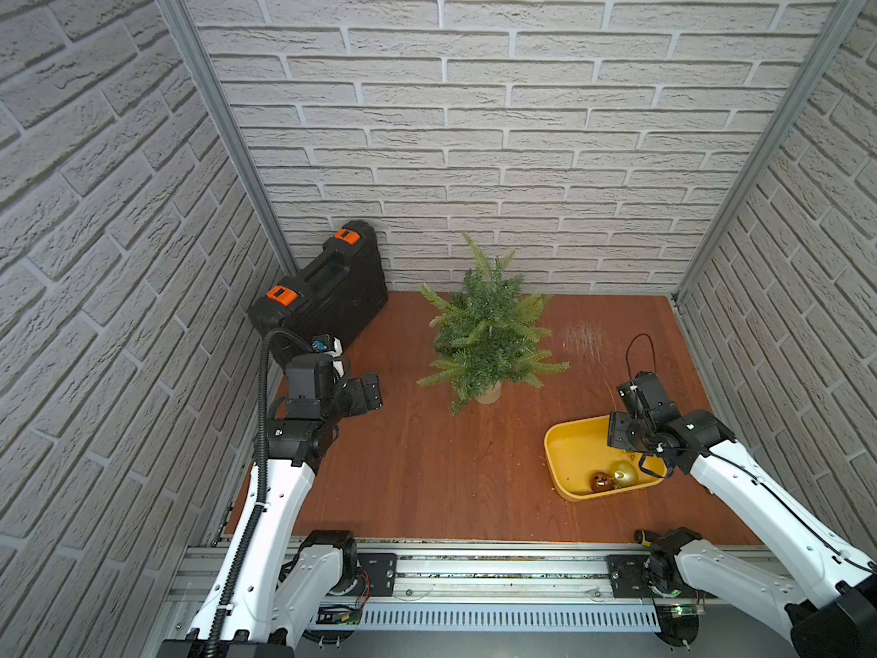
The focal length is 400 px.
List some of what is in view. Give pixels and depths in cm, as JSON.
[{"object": "black plastic tool case", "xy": [335, 292], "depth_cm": 93.5}, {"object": "beige tree pot", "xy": [494, 393], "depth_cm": 97.0}, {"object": "small green christmas tree", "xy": [483, 338], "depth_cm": 82.8}]
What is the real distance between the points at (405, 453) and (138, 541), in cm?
48.1
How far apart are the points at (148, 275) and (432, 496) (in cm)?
66.8
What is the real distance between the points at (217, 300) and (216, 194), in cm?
22.8
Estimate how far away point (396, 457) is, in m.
0.909
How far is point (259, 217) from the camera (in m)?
1.023
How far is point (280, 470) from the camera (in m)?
0.484
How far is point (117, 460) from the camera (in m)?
0.618
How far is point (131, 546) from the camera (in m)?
0.651
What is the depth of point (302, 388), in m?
0.553
